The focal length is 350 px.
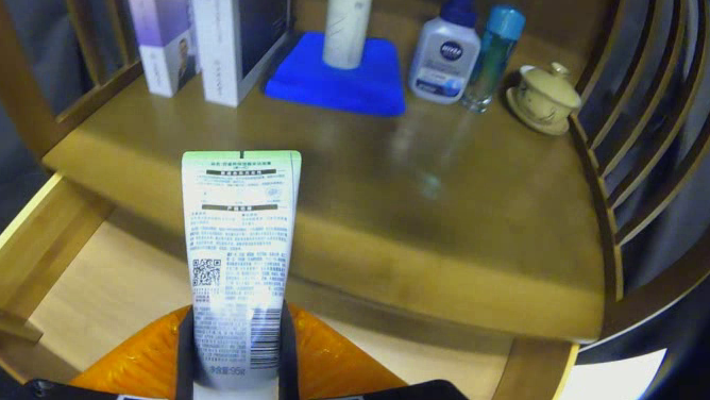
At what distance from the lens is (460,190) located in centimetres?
28.2

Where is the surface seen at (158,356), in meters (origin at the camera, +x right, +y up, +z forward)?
(-0.055, -0.058, 0.085)

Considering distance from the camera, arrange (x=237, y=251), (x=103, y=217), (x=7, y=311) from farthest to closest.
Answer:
(x=103, y=217), (x=7, y=311), (x=237, y=251)

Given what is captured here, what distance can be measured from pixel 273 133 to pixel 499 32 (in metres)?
0.243

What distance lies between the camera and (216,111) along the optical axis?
0.941ft

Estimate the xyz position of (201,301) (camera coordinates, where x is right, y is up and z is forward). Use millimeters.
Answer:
(-53, -44, 113)

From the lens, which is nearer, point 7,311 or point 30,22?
point 7,311

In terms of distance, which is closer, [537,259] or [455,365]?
[537,259]

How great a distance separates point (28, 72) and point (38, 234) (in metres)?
0.167

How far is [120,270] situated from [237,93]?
23.4 centimetres

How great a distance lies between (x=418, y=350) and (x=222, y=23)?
37.3cm

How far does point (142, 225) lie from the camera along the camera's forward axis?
12.61 inches

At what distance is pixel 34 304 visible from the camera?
22.2 centimetres

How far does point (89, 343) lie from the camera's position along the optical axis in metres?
0.230

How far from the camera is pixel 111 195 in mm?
212

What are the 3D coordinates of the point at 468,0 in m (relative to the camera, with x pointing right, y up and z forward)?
(0.121, 0.197, 0.259)

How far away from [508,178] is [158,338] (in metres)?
0.304

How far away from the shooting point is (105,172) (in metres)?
0.221

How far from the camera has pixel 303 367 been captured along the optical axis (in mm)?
91

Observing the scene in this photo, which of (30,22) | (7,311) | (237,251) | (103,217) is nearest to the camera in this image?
(237,251)

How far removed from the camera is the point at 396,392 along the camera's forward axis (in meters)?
0.075

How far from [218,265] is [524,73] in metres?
0.381

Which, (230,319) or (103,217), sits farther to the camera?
(103,217)
